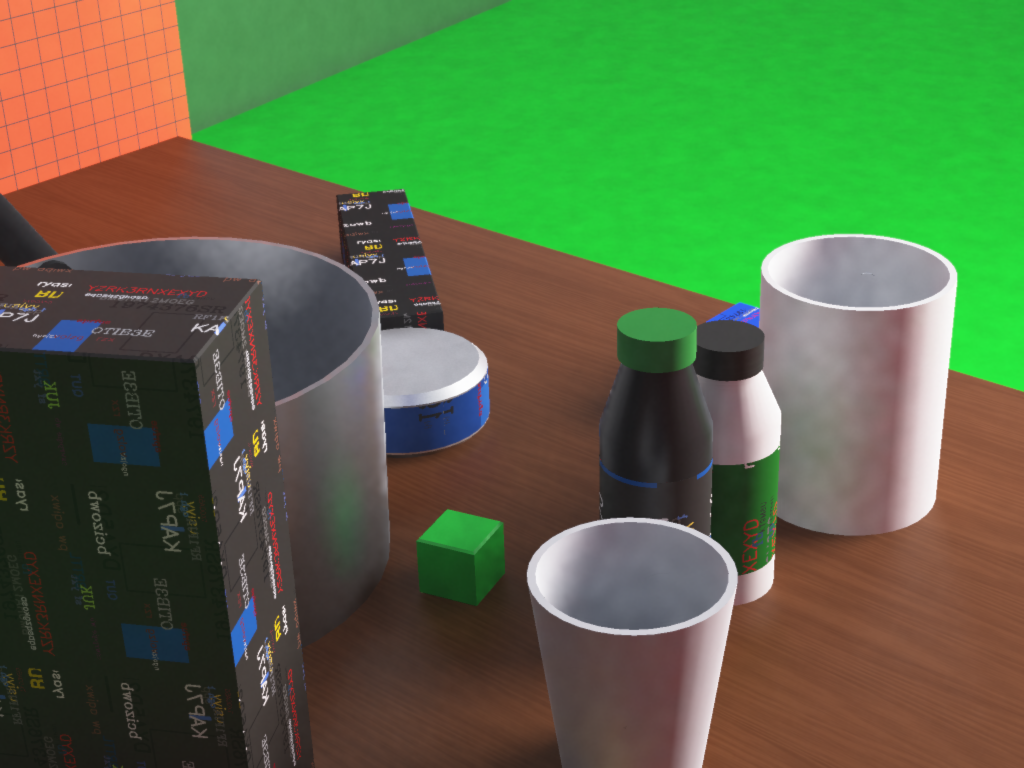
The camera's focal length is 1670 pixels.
how much behind the surface at (313, 517) is the surface at (575, 110)
Measure in mm. Roughly is fine. Leave out the unit. -> 3432
Depth estimate for the cup seen at (632, 672), please. Measure in mm. Roughly is fine. Leave out the unit. -> 555
What's the z-distance of the can seen at (431, 391) from the camera, in mm? Roughly is fine. Leave out the unit. -> 814
